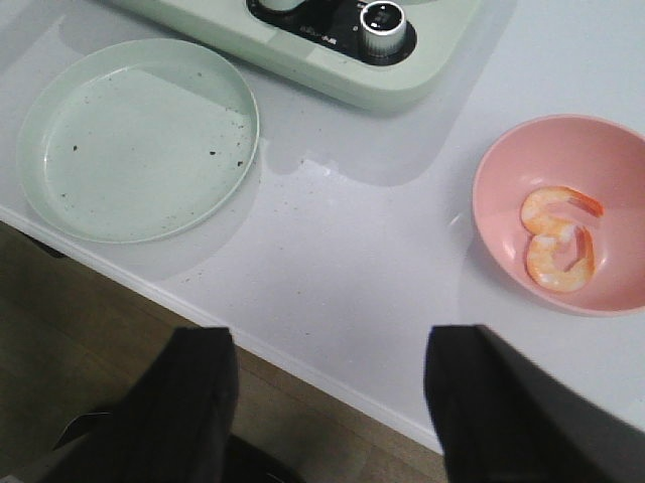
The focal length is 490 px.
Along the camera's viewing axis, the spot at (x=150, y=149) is 0.394 m out.
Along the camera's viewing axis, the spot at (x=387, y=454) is 1.057 m out.
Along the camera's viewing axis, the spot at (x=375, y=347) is 0.333 m out.
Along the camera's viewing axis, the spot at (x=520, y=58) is 0.426 m out.
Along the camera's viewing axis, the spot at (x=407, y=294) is 0.347 m out.
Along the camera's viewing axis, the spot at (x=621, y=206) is 0.343 m out.
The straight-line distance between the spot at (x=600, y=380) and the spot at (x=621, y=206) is 0.118 m.
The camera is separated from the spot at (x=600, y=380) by 0.321 m.
